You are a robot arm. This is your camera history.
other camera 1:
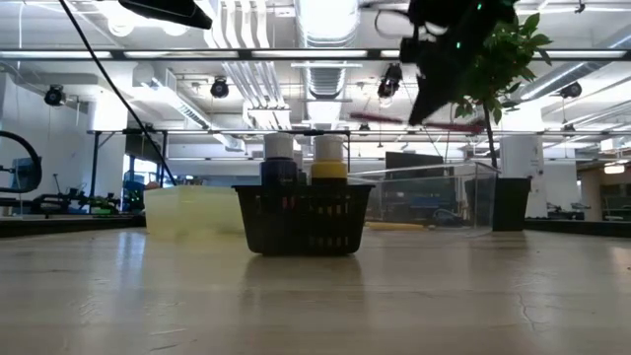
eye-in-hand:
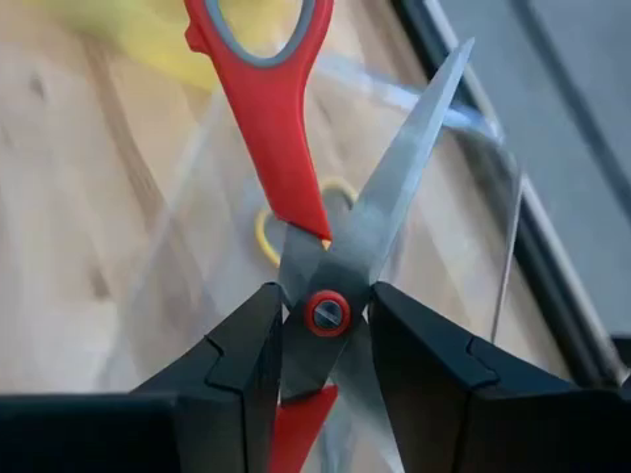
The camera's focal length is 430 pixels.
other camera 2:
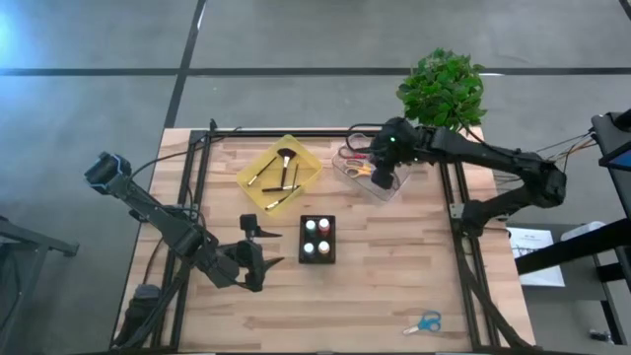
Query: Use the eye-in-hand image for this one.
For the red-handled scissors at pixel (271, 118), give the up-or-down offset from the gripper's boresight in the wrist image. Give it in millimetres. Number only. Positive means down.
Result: -45
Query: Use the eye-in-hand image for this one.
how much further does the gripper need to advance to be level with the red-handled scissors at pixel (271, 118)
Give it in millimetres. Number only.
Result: 14
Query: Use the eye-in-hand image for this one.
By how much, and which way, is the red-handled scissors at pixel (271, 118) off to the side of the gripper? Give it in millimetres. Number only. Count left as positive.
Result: +16
